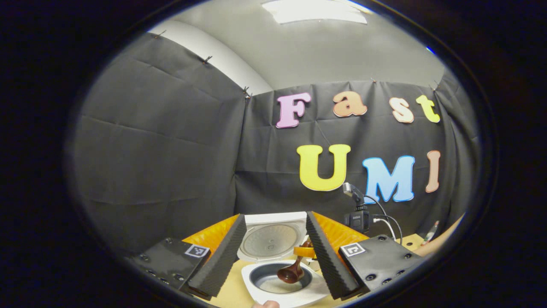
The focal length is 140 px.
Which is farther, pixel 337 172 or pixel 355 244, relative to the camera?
pixel 337 172

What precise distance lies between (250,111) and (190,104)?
0.607 m

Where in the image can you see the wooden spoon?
(291, 273)

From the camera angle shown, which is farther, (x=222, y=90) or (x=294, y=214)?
(x=222, y=90)

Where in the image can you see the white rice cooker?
(252, 292)

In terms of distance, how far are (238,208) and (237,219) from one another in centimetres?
96.3

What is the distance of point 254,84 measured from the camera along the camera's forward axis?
87.61 inches

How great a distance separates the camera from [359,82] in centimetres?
79.8

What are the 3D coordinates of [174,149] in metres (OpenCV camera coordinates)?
(-0.569, -0.036, 0.633)

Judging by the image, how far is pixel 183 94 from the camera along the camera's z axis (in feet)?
2.210

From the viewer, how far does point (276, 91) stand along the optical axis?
1.186 m

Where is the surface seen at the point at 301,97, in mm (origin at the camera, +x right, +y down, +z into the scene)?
(227, -543, 1025)

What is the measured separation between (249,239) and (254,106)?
1.224 meters

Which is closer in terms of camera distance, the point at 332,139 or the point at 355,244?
the point at 355,244

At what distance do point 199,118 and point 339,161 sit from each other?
0.967 metres

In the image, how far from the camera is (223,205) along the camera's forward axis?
88.8cm

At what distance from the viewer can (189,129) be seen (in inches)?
28.60

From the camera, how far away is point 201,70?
2.559 ft

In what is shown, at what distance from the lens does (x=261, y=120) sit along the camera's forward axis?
3.745 feet
